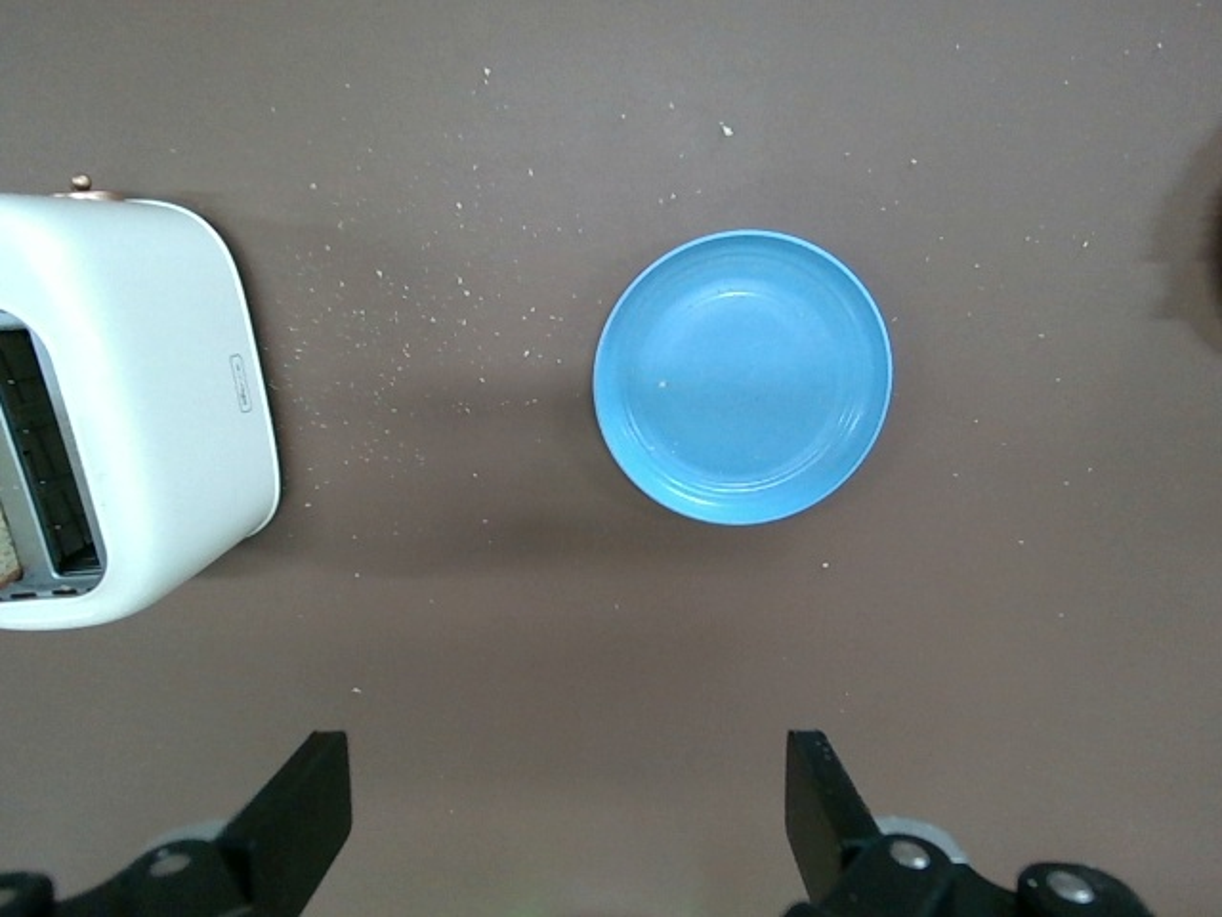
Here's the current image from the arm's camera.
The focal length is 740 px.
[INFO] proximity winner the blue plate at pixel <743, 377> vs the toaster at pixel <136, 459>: The toaster.
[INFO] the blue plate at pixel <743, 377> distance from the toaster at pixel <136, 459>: 36.1 cm.
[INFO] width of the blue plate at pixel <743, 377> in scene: 19.9 cm.
